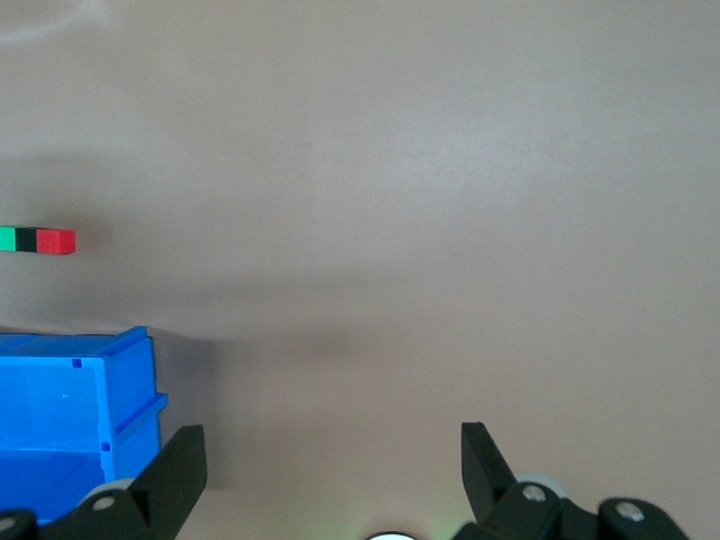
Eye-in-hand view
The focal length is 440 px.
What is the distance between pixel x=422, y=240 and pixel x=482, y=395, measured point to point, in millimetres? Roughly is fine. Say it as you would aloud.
Two hundred sixty-two millimetres
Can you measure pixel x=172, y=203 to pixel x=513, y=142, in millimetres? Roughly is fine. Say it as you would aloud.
Five hundred twenty-three millimetres
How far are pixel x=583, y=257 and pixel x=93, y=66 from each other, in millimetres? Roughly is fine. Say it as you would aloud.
Seven hundred ninety millimetres
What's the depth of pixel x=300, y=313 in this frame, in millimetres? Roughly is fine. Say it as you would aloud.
Six hundred eighty-seven millimetres
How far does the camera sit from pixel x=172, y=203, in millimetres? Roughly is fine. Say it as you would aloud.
Six hundred seventy-eight millimetres
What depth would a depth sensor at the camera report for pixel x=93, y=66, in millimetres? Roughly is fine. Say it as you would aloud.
Six hundred fifty-seven millimetres
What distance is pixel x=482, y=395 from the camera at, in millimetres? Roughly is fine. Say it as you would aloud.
Six hundred eighty-two millimetres
